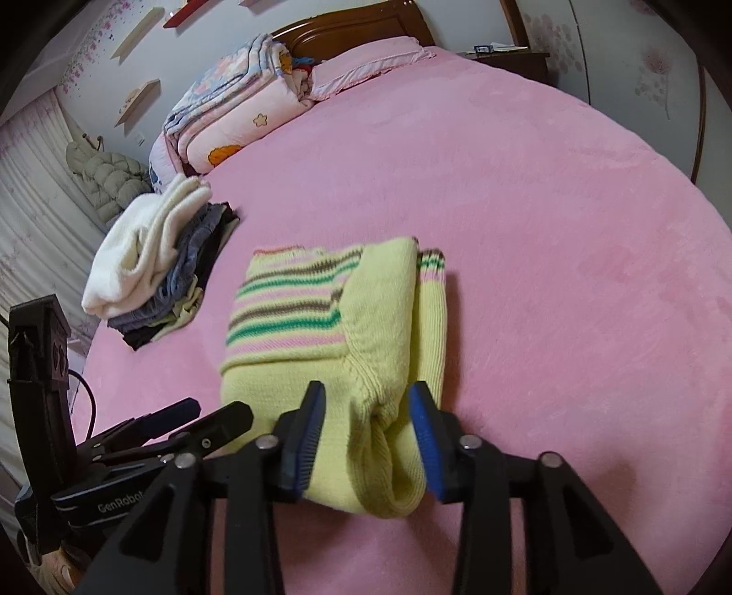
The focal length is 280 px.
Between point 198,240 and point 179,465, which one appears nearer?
point 179,465

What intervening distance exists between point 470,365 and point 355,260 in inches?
4.04

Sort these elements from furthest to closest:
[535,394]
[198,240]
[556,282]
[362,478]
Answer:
[198,240] → [556,282] → [535,394] → [362,478]

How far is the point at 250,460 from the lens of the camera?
6.3 centimetres

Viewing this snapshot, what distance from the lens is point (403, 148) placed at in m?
0.38

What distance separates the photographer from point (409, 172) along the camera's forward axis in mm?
327

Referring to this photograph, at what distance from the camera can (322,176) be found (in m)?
0.43

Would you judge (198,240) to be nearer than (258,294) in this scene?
No

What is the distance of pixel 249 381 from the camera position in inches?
6.71

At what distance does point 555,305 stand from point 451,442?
0.455 ft

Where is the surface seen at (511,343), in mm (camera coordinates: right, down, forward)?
(91, 18, 160)

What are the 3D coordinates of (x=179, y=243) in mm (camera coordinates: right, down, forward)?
(-313, -119, 380)

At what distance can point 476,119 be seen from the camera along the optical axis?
0.35 meters

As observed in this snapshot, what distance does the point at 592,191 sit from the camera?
0.19 metres

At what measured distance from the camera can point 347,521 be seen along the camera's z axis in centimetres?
13.7

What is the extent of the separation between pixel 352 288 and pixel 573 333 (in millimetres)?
144

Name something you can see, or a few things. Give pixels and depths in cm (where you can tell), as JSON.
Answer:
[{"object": "pillow", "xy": [366, 68]}, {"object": "bed", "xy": [267, 202], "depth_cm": 47.3}]

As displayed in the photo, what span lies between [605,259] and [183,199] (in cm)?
57.8
